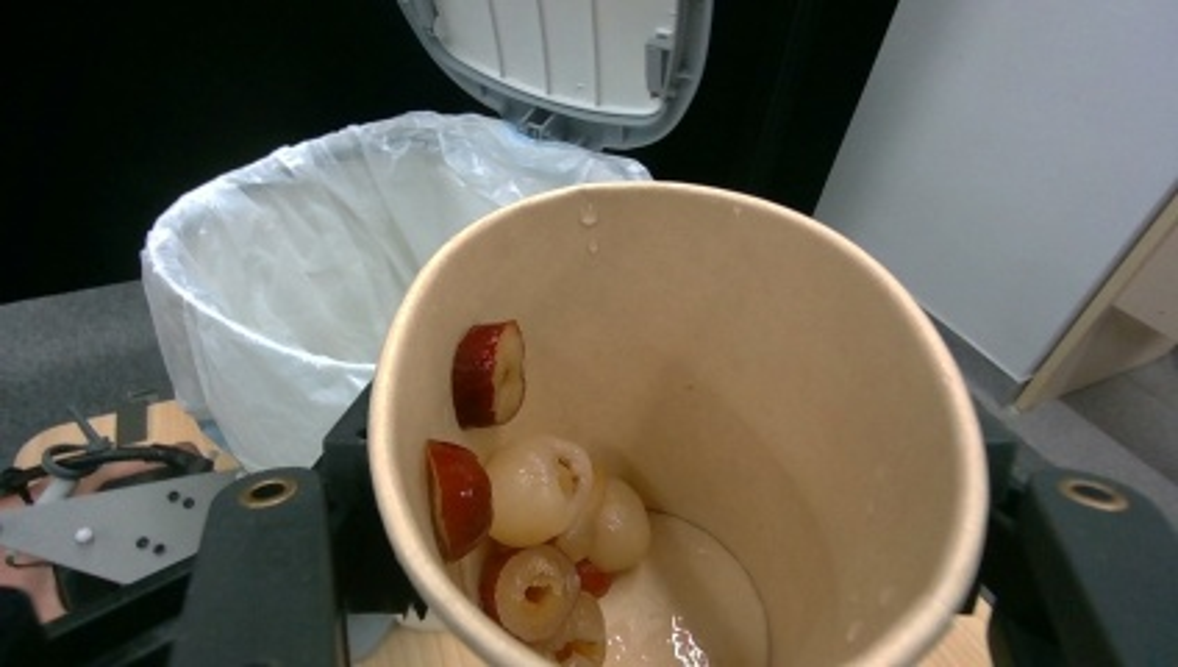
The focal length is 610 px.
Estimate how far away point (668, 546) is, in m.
0.15
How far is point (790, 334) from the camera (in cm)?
10.5
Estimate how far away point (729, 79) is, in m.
1.49
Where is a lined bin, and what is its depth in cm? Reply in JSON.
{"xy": [265, 279], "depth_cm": 32.0}
